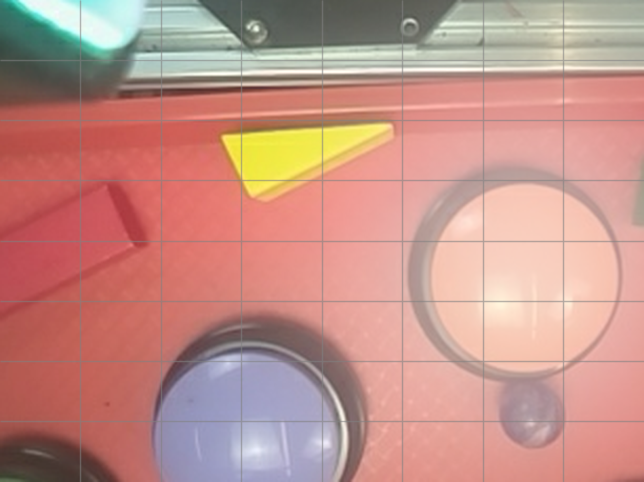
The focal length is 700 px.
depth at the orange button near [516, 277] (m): 0.257
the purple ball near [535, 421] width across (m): 0.024
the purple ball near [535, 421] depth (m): 0.267
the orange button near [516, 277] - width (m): 0.078
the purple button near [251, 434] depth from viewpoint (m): 0.260
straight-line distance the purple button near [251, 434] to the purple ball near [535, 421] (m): 0.108
